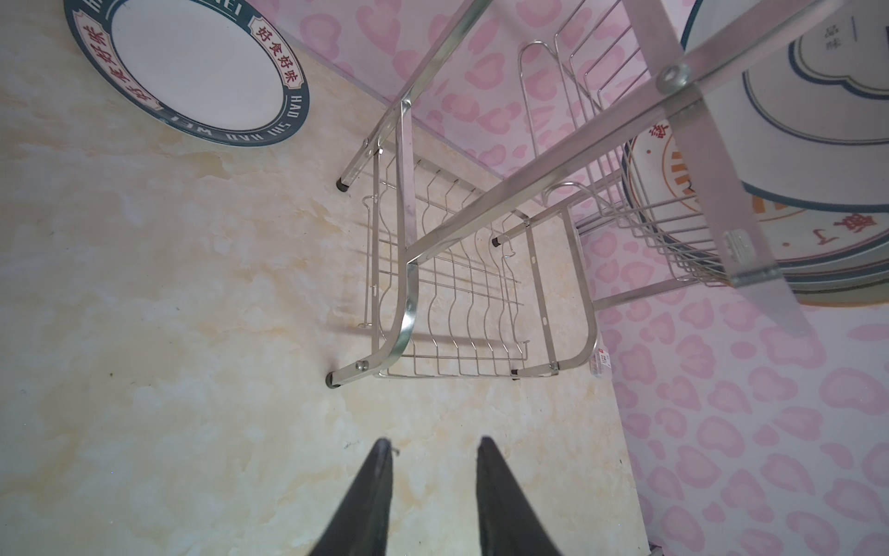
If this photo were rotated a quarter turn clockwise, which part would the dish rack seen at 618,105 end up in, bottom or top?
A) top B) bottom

B

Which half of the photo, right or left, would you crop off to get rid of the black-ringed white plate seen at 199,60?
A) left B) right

A

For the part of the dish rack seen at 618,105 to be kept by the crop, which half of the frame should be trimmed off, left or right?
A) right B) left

B

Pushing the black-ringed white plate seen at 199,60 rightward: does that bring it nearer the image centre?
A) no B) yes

B

